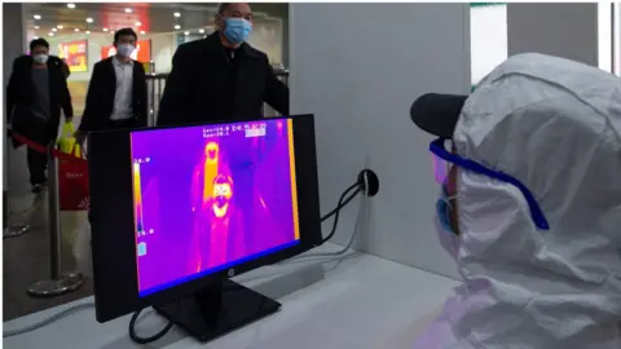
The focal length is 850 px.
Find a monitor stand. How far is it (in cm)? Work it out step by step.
Location: (219, 310)
Edges: (161, 314), (278, 303)
Size in the image = √((278 - 161)² + (314 - 303)²) = 118 px
Actual size ≈ 22.5 cm
Depth = focal length × actual size / size in the image = 850 × 22.5 / 118 = 162.1 cm
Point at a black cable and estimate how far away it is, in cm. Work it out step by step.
Location: (340, 207)
Edges: (321, 242), (357, 182)
Size in the image = √((357 - 321)² + (242 - 182)²) = 70 px
Actual size ≈ 16.8 cm
Depth = focal length × actual size / size in the image = 850 × 16.8 / 70 = 204.0 cm
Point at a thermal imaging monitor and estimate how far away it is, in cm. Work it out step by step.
Location: (199, 216)
Edges: (96, 273), (313, 154)
Size in the image = √((313 - 96)² + (273 - 154)²) = 247 px
Actual size ≈ 45.3 cm
Depth = focal length × actual size / size in the image = 850 × 45.3 / 247 = 155.9 cm
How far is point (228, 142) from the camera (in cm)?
159.9
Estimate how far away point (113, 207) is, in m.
1.414
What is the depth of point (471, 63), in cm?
176.4
